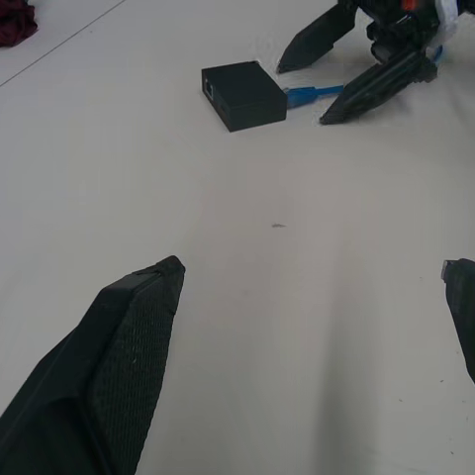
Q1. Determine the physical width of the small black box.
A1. Maybe 4.7 cm.

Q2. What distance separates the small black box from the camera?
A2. That's 25.9 cm.

